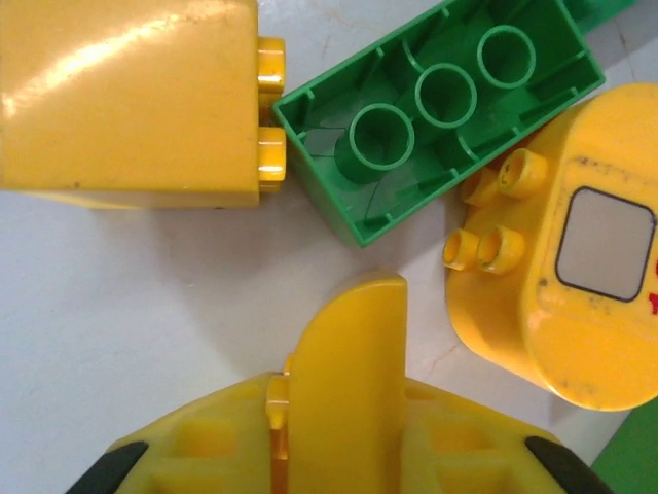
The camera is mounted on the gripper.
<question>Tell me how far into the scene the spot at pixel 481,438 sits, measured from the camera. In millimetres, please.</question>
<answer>Approx. 67 mm</answer>
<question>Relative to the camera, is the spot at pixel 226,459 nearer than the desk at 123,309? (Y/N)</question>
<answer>Y</answer>
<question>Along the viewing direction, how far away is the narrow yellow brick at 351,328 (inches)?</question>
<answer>Approx. 2.8 in</answer>
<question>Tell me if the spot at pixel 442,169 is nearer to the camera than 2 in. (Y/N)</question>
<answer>N</answer>
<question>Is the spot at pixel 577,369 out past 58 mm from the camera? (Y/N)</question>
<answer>Y</answer>
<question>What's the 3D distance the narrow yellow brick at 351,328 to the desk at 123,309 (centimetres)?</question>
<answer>Approx. 5.3 cm</answer>
